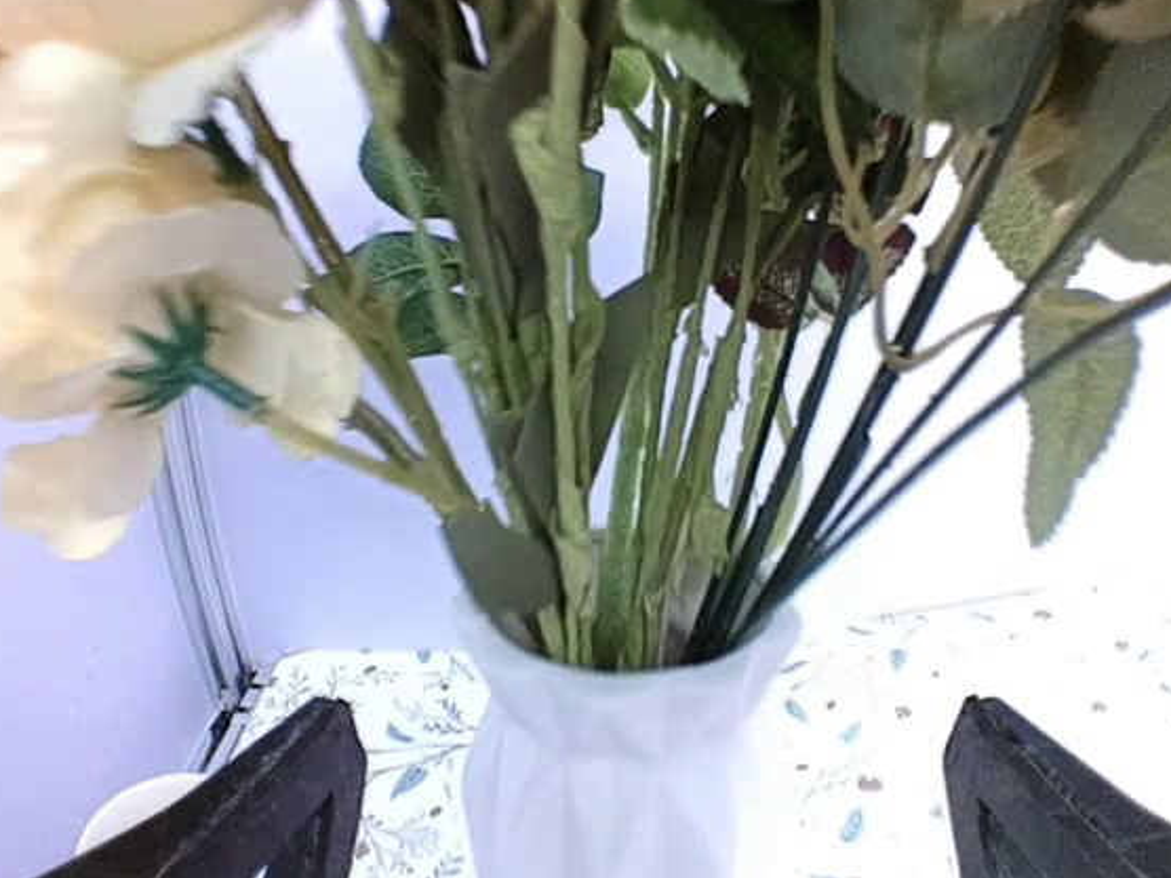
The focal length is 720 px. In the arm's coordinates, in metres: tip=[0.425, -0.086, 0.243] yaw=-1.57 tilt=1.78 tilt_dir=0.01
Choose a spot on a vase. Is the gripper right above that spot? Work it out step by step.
Vase: at (624, 784)
Where the gripper would land: below the image
Offset right in the image ≈ -0.006 m
Offset up in the image ≈ 0.019 m
Image right, in the arm's axes = (cos(yaw), sin(yaw)) = (cos(-1.57), sin(-1.57)) = (0.001, -1.000)
Image up, in the arm's axes = (-sin(yaw), cos(yaw)) = (1.000, 0.001)
Move = offset right · image right + offset up · image up = -0.006 · (0.001, -1.000) + 0.019 · (1.000, 0.001) = (0.019, 0.006) m
Goal = tip + move = (0.425, -0.086) + (0.019, 0.006) = (0.444, -0.080) m
Length of the move = √(0.019² + 0.006²) = 0.01992 m
Lined up (within 0.02 m)? 0.01992 < 0.02, so yes
